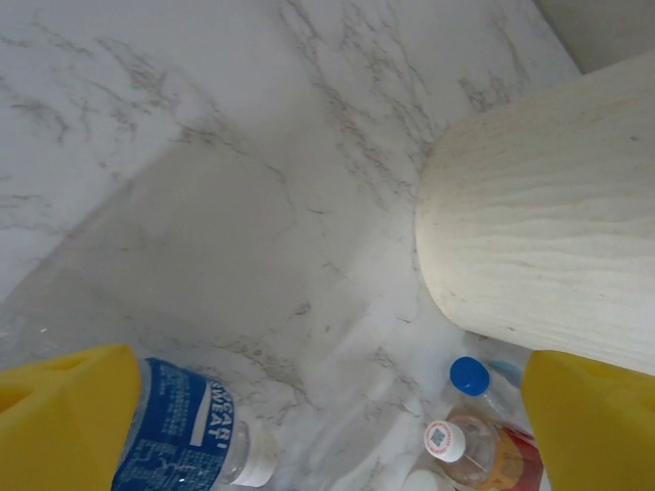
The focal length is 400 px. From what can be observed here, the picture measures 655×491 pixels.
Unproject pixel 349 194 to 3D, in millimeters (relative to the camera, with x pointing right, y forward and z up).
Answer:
(18, 312, 38)

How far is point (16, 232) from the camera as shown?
7.63 inches

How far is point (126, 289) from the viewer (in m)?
0.22

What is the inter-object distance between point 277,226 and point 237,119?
7.5 cm

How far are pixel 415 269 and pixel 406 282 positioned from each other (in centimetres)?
1.5

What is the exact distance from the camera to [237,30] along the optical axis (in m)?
0.26

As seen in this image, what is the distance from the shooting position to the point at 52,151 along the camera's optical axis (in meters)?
0.20

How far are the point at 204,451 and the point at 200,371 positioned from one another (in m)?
0.07

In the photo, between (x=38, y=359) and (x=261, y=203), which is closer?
(x=38, y=359)

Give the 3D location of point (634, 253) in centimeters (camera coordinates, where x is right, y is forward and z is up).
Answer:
(16.4, 21.1, -0.5)

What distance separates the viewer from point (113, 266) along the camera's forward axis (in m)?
0.22

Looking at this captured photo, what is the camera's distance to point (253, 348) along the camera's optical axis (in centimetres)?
26.7

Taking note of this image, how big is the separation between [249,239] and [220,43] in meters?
0.13

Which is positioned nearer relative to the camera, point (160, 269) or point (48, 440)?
point (48, 440)

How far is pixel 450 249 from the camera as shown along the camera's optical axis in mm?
320

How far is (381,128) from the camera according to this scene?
331 millimetres

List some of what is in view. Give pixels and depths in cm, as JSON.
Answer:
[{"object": "white cap", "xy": [259, 458], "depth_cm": 22.0}]

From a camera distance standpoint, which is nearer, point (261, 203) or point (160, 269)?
point (160, 269)
